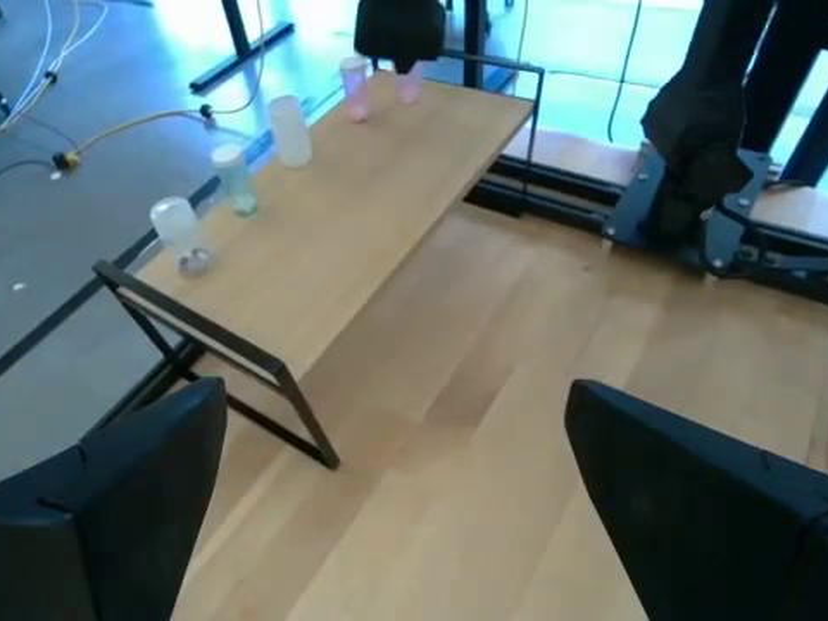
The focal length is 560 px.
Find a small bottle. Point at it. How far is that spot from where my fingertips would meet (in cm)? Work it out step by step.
Where the fingertips would meet: at (397, 413), depth ≈ 11.0 cm
Small bottle: at (230, 163), depth ≈ 47.4 cm
Ahead = object depth - fingertip depth = 47.4 - 11.0 = 36.4 cm
Right of the fingertips ≈ -10.8 cm
Down from the fingertips ≈ -14.9 cm
Total distance = sqrt(ahead^2 + right^2 + down^2) = sqrt(36.4^2 + (-10.8)^2 + (-14.9)^2) = 40.8 cm
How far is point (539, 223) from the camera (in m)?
0.666
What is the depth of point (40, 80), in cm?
317.0
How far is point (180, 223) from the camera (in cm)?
44.4
